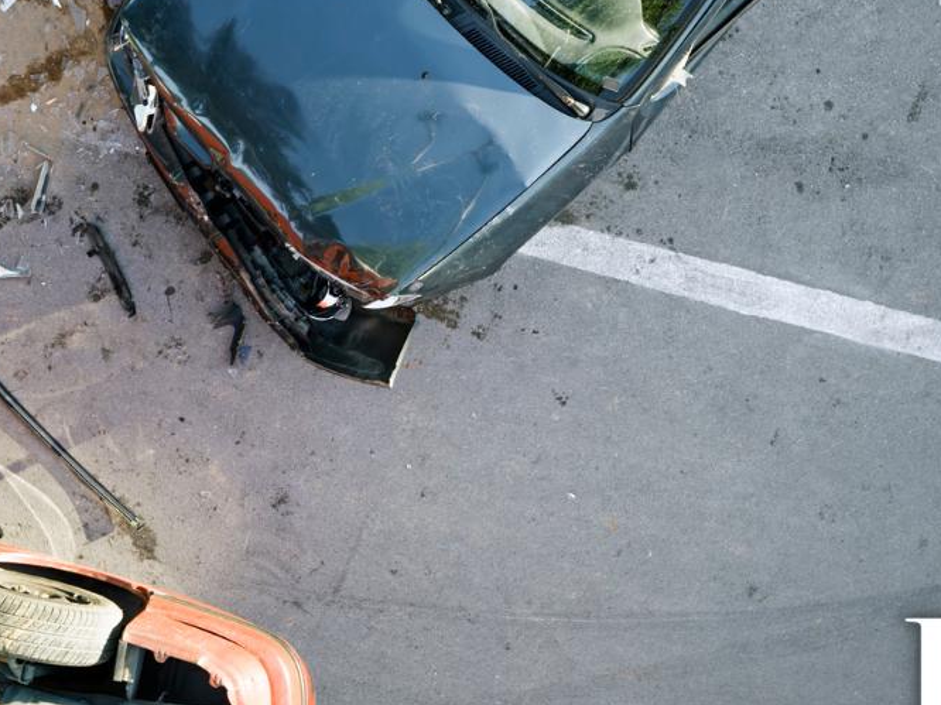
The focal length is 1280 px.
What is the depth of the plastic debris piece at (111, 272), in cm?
485.2
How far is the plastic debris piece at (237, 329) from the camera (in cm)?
485.5
